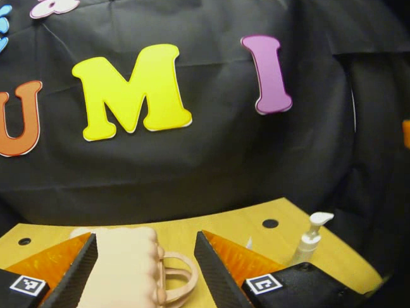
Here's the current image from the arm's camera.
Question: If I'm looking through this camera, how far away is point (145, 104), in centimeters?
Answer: 54.1 centimeters

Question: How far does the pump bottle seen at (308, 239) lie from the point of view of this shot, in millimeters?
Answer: 284 millimeters

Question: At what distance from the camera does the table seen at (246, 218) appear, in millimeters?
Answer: 628 millimeters

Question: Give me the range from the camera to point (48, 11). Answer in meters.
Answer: 0.393 meters

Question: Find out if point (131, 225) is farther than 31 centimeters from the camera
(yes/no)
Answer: Yes

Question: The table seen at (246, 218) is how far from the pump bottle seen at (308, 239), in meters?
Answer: 0.354 meters

